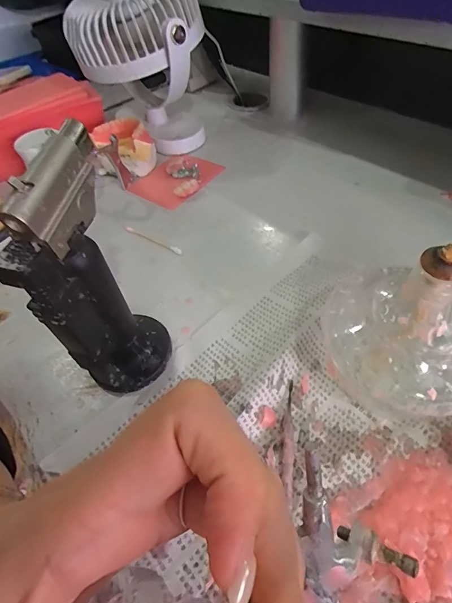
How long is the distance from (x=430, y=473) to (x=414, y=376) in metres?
0.07

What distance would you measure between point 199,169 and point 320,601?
382 millimetres

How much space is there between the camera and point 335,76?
48.0cm

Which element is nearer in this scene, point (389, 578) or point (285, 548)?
point (285, 548)

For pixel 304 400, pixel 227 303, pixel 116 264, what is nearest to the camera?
pixel 304 400

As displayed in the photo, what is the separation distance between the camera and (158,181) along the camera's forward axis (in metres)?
0.41

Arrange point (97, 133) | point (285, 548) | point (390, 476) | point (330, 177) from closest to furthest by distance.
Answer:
point (285, 548) → point (390, 476) → point (330, 177) → point (97, 133)

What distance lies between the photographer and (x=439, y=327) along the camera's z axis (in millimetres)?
171

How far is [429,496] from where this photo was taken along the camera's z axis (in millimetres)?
185

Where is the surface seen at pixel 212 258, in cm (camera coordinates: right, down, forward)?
(-1.2, -3.9, 31.9)

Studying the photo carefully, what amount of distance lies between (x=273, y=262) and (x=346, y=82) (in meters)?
0.35

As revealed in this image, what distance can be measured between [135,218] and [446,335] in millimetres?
298

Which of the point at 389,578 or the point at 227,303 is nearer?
the point at 389,578

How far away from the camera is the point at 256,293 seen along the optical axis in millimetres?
286

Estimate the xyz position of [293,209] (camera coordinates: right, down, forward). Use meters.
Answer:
(0.067, -0.091, 0.349)

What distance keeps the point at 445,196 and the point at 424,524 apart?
0.30 m

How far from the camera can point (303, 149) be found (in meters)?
0.43

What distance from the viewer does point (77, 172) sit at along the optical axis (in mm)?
162

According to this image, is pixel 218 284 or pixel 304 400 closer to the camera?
pixel 304 400

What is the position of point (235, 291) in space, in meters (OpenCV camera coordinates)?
(0.008, -0.008, 0.291)

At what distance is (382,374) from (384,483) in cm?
6.5

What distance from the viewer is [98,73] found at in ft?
1.36

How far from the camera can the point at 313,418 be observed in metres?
0.22
